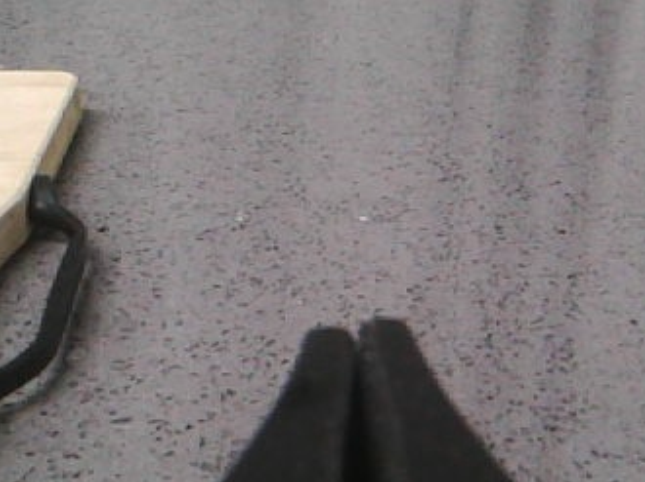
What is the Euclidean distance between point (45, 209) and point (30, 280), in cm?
2.3 centimetres

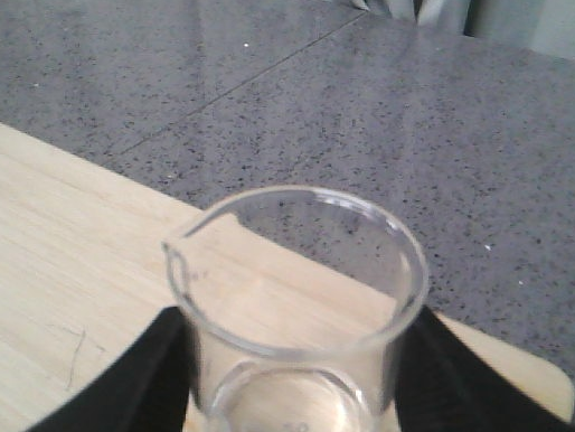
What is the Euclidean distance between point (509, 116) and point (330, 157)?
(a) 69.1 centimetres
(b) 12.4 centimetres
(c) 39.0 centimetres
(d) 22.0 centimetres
b

